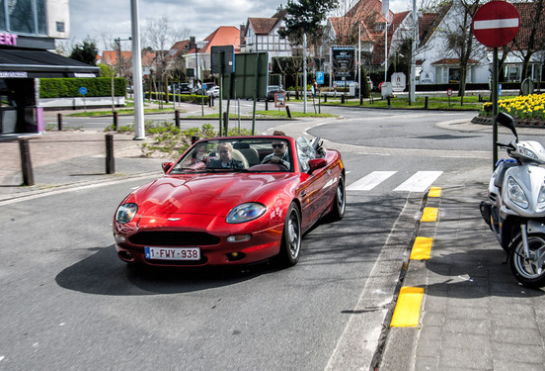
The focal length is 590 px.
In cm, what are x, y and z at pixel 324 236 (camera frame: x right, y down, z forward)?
(64, 63, 729)

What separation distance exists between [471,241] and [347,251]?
1.38 meters

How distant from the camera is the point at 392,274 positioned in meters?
5.68

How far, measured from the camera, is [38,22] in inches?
888

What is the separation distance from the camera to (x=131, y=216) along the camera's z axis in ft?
18.4

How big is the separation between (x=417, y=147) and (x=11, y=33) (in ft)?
48.2

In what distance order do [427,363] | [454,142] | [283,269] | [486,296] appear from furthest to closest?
[454,142] → [283,269] → [486,296] → [427,363]

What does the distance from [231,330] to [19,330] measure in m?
1.57

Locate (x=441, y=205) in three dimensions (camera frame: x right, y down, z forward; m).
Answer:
(2.50, 0.29, 8.75)

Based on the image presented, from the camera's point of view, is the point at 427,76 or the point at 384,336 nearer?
the point at 384,336

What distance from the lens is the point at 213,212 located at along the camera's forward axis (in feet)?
17.9

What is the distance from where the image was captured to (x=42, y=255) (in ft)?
21.8

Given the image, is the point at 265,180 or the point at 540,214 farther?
the point at 265,180

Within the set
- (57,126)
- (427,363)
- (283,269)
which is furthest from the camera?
(57,126)

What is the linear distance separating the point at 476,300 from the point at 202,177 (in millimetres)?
3147

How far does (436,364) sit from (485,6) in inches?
216

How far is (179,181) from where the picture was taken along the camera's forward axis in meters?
6.40

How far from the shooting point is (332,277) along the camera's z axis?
5614mm

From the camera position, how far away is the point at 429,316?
437 centimetres

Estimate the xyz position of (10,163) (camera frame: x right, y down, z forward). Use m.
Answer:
(-6.72, -0.56, 15.20)

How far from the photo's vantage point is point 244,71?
54.2 ft

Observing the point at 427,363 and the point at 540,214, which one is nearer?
the point at 427,363

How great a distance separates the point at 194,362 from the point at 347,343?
1.05 metres
